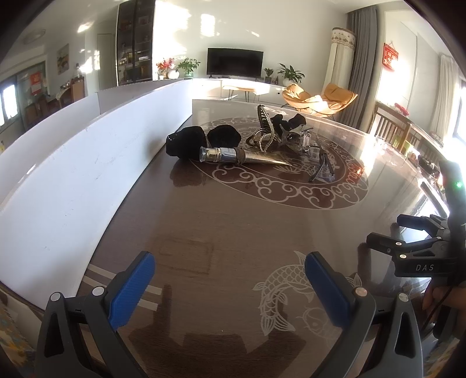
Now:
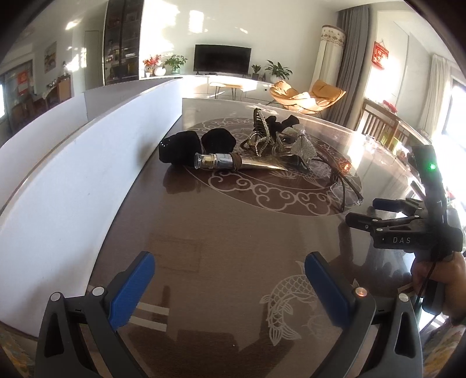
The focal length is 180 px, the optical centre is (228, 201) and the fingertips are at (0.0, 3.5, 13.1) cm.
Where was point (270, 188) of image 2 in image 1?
[273, 181]
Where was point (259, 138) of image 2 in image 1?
[264, 134]
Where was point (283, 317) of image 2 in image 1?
[276, 307]
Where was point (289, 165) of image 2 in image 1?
[294, 161]
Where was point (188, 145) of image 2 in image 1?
[193, 139]
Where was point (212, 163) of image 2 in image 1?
[216, 156]
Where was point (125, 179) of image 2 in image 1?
[133, 171]
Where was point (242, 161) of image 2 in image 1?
[245, 155]
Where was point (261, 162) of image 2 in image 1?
[266, 157]
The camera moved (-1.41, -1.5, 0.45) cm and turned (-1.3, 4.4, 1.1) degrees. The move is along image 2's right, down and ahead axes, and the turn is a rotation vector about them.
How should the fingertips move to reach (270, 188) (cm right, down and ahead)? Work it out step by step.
In image 1: (273, 181)
Lens distortion: small
With the camera's turn undone = (273, 181) rotated by (1.3, -4.4, -1.1) degrees = (258, 176)
Parallax in x = 258 - 270 = -12 px
Pixels from centre = 258 - 228 = 30 px
Depth = (focal length * move right - pixels from centre * move ahead) / parallax = (180 * (-1.41) - 30 * 0.45) / (-12) = (-253.8 - 13.5) / (-12) = -267.3 / (-12) = 22.3 cm
Right of the camera ≈ 5.4 cm
Down from the camera ≈ -1.7 cm
Offset = (right, down, depth) - fingertips = (5.4, -1.7, 22.3) - (0.0, 3.5, 13.1) = (5.4, -5.2, 9.2) cm
If I closed now, would that point be between the fingertips? no
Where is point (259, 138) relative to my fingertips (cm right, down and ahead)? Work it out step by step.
In image 1: (264, 134)
Lens distortion: small
With the camera's turn undone = (264, 134) rotated by (1.3, -4.4, -1.1) degrees = (249, 130)
Parallax in x = 249 - 259 = -10 px
Pixels from centre = 249 - 228 = 21 px
Depth = (focal length * move right - pixels from centre * move ahead) / parallax = (180 * (-1.41) - 21 * 0.45) / (-10) = (-253.8 - 9.45) / (-10) = -263.25 / (-10) = 26.3 cm
Right of the camera ≈ 4.9 cm
Down from the camera ≈ -9.8 cm
Offset = (right, down, depth) - fingertips = (4.9, -9.8, 26.3) - (0.0, 3.5, 13.1) = (4.9, -13.3, 13.2) cm
If I closed now, would that point be between the fingertips? no
